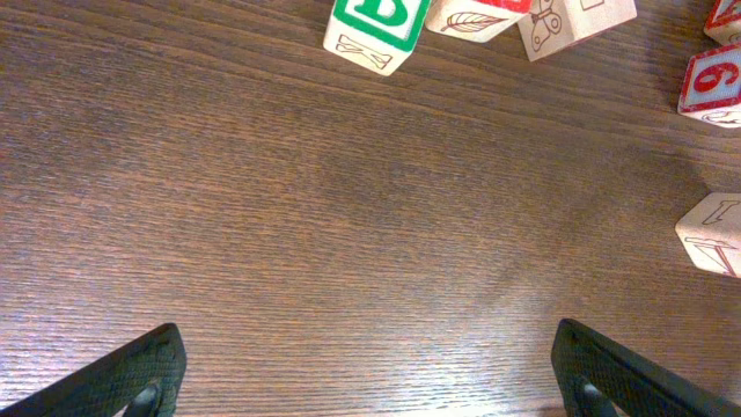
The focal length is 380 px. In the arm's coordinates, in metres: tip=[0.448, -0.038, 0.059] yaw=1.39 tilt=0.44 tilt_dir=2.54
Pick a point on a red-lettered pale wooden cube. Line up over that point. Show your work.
Red-lettered pale wooden cube: at (711, 87)
Where the gripper would land: (340, 280)
Gap right in the picture ≈ 0.171 m
Gap up in the picture ≈ 0.088 m
Picture right, in the arm's axes = (cos(yaw), sin(yaw)) = (cos(1.39), sin(1.39)) = (0.180, 0.984)
Picture up, in the arm's axes = (-sin(yaw), cos(yaw)) = (-0.984, 0.180)
Move = gap right · picture right + gap up · picture up = 0.171 · (0.180, 0.984) + 0.088 · (-0.984, 0.180) = (-0.056, 0.184) m
New position = tip + move = (0.448, -0.038) + (-0.056, 0.184) = (0.392, 0.146) m
Length of the move = √((-0.056)² + 0.184²) = 0.192 m
Lined up before moving (within 0.02 m)? 0.192 ≥ 0.02, so no
